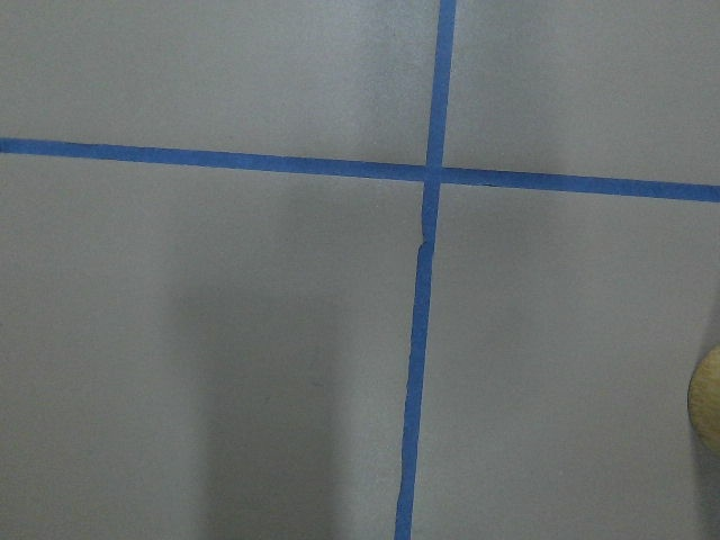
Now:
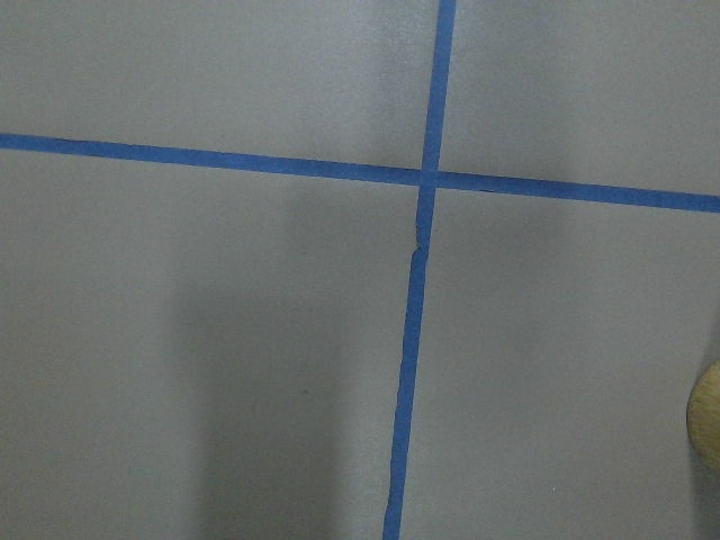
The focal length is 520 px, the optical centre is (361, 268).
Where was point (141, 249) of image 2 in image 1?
[153, 249]
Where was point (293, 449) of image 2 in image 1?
[306, 440]
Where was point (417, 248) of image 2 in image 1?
[424, 242]
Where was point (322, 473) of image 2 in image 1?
[335, 462]
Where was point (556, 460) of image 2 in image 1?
[562, 445]
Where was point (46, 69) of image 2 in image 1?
[55, 74]
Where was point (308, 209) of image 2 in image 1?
[316, 207]
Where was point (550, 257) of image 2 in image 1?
[553, 248]
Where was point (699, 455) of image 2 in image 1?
[700, 437]
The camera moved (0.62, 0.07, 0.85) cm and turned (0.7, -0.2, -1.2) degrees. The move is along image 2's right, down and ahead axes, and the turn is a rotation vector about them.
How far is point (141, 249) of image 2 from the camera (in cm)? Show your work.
Same point in image 1: (153, 249)
Lens distortion: small
Without the rotation = (153, 249) rotated by (-0.7, 0.2, 1.2) degrees = (156, 251)
Parallax in x = 156 − 141 = 15 px
Pixels from centre = 156 − 361 = -205 px
Depth = (focal length × move right − pixels from centre × move ahead) ÷ parallax = (520 × 0.62 − (-205) × 0.85) ÷ 15 = (322.4 − (-174.25)) ÷ 15 = 496.65 ÷ 15 = 33.1 cm
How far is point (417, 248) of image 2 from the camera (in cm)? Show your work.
Same point in image 1: (424, 242)
Lens distortion: small
Without the rotation = (424, 242) rotated by (-0.7, 0.2, 1.2) degrees = (426, 250)
Parallax in x = 426 − 417 = 9 px, too small to triangulate
Depth by eye ≈ 31.9 cm
